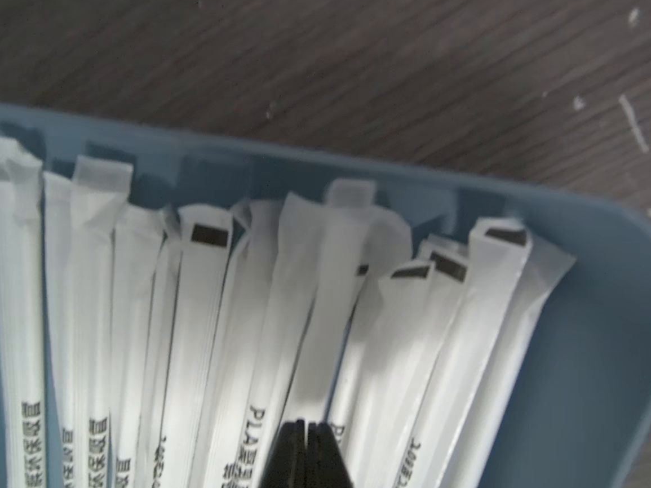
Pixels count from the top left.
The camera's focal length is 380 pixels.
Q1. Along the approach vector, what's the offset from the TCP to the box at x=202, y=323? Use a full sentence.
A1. Measured along the approach axis, the fingertips are short of the box at x=202, y=323 by 0.020 metres.

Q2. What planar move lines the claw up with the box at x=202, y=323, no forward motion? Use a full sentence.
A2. To center the box at x=202, y=323 on the tool axis, the gripper moves 0.033 metres to the left and 0.017 metres up.

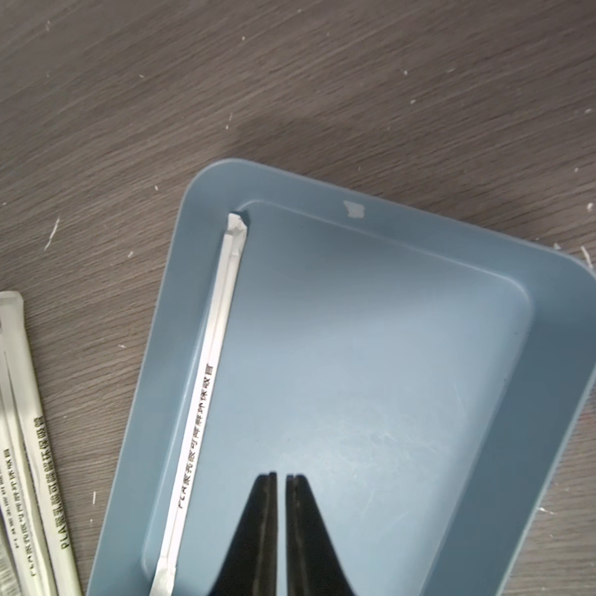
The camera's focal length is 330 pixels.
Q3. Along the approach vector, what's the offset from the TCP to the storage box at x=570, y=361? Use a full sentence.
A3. Measured along the approach axis, the fingertips are short of the storage box at x=570, y=361 by 0.055 metres.

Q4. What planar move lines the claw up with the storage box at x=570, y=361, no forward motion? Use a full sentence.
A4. To center the storage box at x=570, y=361 on the tool axis, the gripper moves 0.119 metres to the right and 0.002 metres up.

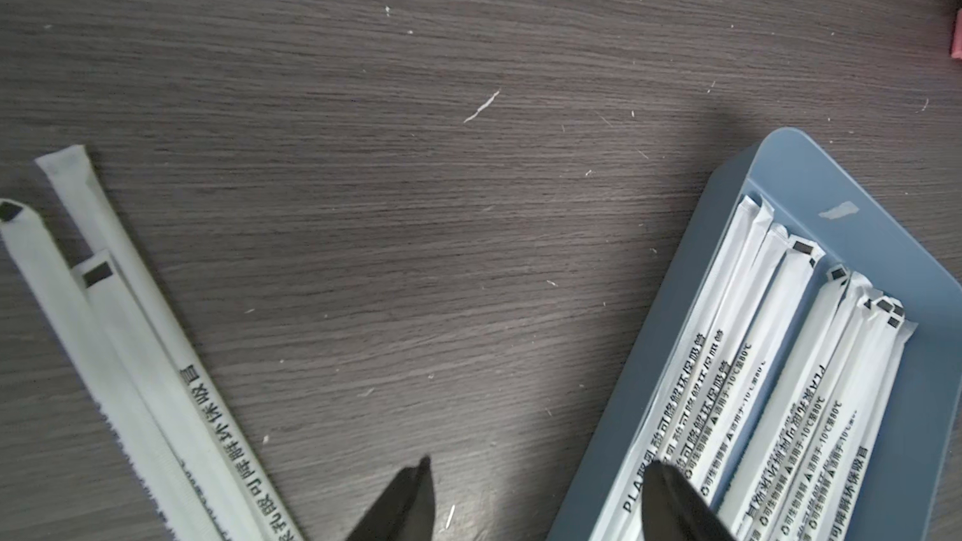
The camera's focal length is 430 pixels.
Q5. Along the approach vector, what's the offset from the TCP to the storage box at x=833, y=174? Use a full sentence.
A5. Measured along the approach axis, the fingertips are short of the storage box at x=833, y=174 by 0.151 metres.

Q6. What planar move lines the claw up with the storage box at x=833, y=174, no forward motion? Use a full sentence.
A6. To center the storage box at x=833, y=174 on the tool axis, the gripper moves 0.157 metres to the right and 0.023 metres up.

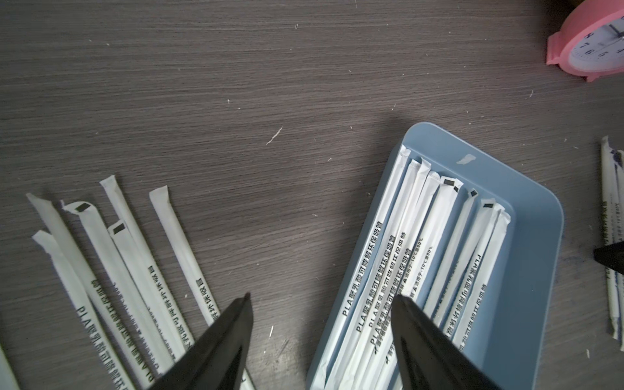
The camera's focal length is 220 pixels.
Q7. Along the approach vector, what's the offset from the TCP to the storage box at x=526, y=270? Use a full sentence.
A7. Measured along the approach axis, the fingertips are short of the storage box at x=526, y=270 by 0.102 metres.

